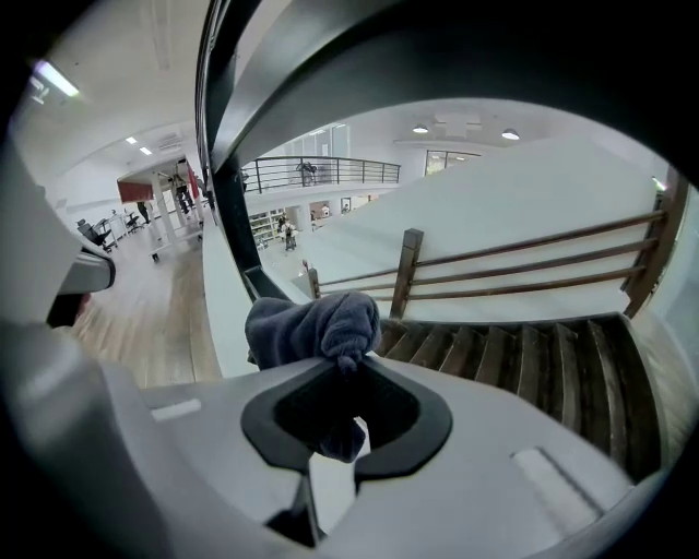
The picture puts the cloth at pixel (311, 329) at a depth of 0.11 meters.
Between point (270, 346) and point (404, 306), the object deeper in the scene is point (404, 306).
Straight-line distance, point (321, 285) to the cloth at pixel (311, 329): 3.31 meters.
The depth of point (311, 276) is 3.43 meters.
From where the picture was taken, point (358, 180) is about 5.88 meters away.
In camera coordinates, point (390, 322) has a depth of 2.03 meters.
From the camera's viewpoint, the farther of point (346, 247) and point (321, 285) is point (321, 285).
Going straight from point (346, 247) to point (311, 276) covers 1.38 meters.
